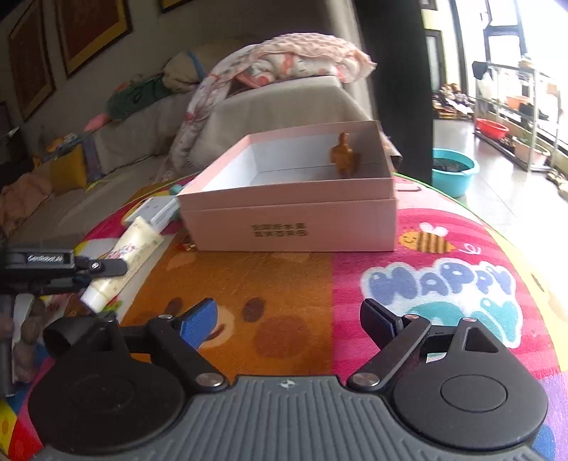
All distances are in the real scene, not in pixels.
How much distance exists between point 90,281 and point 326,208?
0.810ft

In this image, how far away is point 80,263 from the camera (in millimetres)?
196

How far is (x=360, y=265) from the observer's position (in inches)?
8.27

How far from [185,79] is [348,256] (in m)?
1.116

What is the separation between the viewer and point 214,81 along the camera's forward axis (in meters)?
0.526

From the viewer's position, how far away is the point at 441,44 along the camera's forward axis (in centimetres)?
228.0

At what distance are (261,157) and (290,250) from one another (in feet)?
0.685

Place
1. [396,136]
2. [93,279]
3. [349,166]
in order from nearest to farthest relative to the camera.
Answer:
1. [93,279]
2. [349,166]
3. [396,136]

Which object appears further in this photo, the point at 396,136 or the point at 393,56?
the point at 396,136

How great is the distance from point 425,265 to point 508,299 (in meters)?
0.080

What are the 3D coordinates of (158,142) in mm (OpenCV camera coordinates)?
(-624, -467, 1123)

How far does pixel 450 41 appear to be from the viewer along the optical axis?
7.308 ft

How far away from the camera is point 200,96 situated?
531mm

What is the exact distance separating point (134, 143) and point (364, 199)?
1.375 m

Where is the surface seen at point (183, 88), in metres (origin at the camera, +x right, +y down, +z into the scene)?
(-0.458, -0.661, 0.970)

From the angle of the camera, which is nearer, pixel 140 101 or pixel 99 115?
pixel 140 101

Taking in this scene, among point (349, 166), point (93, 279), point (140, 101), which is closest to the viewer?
point (93, 279)

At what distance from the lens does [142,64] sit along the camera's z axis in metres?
1.065

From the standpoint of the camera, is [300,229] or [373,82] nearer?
[300,229]

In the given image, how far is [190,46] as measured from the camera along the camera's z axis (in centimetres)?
100.1

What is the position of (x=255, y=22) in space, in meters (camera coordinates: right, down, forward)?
(-0.145, -1.001, 0.916)

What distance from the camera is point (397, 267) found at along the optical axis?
198 millimetres

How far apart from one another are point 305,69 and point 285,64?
0.042 m
